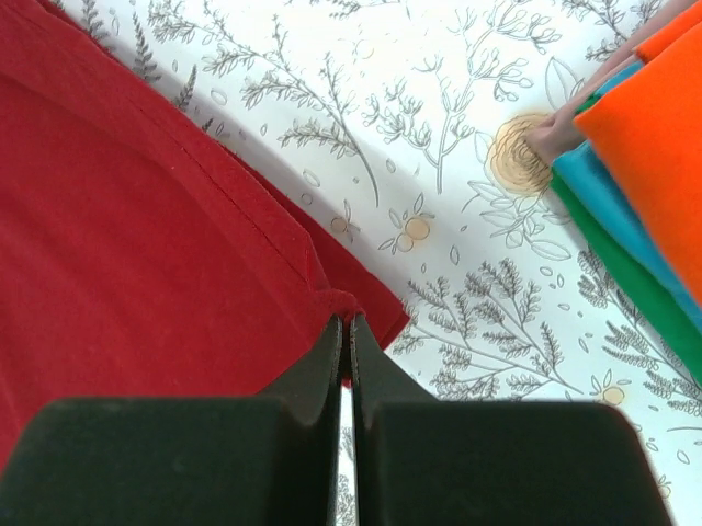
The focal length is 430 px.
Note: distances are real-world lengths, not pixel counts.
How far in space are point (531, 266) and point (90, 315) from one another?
0.873ft

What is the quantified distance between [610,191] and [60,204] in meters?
0.292

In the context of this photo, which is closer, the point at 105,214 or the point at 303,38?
the point at 303,38

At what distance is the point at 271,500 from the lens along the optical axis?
0.036 metres

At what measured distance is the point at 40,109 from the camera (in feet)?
0.814

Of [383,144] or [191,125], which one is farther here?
[383,144]

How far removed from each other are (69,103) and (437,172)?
8.16 inches

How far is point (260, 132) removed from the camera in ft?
0.761

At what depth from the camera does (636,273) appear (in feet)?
0.589

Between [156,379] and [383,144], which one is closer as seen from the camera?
[383,144]

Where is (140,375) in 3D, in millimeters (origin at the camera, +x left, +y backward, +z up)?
(134, -273, -69)

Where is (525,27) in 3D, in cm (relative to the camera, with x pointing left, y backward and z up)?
(-8.1, -19.9, 11.2)

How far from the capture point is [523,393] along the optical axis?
23.8 centimetres

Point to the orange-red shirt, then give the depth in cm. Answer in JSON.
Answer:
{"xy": [659, 144], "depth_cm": 12.7}

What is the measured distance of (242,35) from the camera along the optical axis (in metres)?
0.222

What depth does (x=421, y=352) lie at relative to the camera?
0.800 ft

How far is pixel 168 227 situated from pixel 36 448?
237 millimetres

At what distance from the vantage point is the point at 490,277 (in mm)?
228
